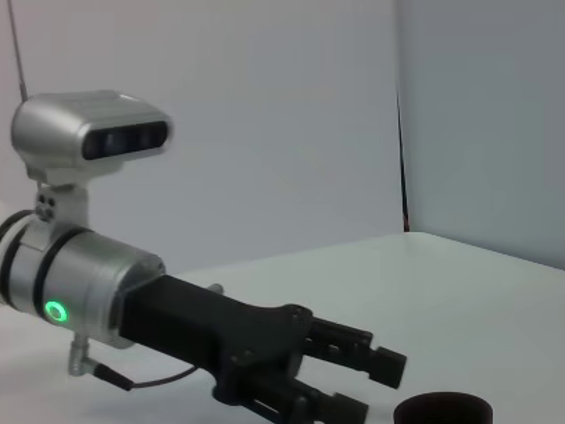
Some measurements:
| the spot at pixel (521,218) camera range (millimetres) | 816 |
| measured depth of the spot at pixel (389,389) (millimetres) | 529 |
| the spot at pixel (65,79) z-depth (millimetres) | 809 |
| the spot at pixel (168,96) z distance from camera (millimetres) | 850 |
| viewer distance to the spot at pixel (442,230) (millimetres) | 938 |
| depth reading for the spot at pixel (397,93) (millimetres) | 955 |
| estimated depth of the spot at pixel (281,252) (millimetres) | 927 |
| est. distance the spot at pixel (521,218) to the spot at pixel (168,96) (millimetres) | 368 |
